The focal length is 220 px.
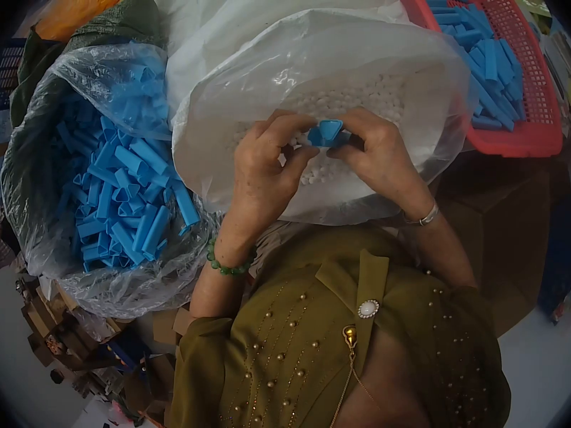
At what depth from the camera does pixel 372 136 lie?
0.195 m

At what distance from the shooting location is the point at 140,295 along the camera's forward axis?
36.7 centimetres

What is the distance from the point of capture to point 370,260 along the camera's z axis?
22.6 cm

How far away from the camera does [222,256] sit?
23.1 cm

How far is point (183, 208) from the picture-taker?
1.149 feet

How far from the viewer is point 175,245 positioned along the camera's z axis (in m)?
0.372

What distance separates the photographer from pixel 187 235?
1.233 ft

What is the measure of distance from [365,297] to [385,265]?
1.87 inches

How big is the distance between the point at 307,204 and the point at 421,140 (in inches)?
7.54

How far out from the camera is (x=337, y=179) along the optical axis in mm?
306

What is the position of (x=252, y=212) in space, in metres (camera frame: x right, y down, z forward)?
(-0.031, -0.002, 0.202)

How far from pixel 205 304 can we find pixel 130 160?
0.260m

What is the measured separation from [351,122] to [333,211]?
0.382 ft

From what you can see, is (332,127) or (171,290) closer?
(332,127)

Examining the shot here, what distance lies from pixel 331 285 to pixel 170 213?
0.300 metres

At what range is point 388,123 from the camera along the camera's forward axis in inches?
7.68

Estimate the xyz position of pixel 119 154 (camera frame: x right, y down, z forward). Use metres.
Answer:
(-0.294, -0.108, 0.297)

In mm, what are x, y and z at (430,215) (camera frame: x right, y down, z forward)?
(164, 1, 210)

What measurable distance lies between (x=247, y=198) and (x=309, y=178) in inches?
5.57
